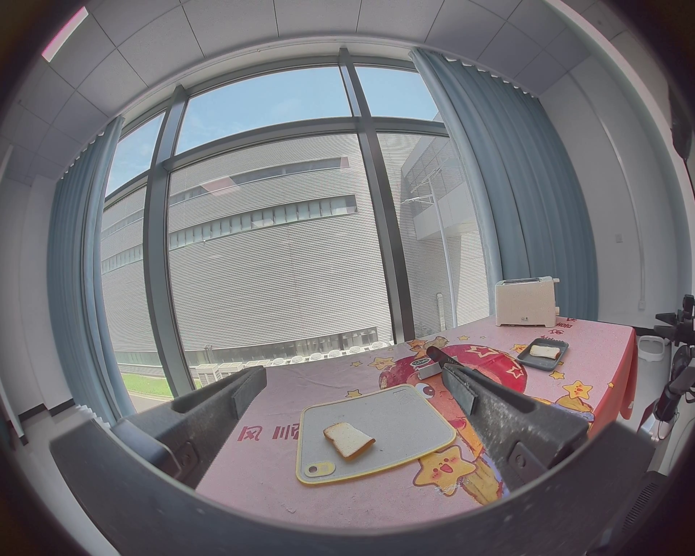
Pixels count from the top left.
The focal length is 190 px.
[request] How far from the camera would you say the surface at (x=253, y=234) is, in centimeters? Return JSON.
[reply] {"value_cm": 99.1}
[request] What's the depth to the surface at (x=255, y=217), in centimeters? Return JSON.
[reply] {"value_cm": 98.9}
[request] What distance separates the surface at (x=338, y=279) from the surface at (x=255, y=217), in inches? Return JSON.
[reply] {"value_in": 23.5}
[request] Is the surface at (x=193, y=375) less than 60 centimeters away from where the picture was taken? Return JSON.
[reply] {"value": false}
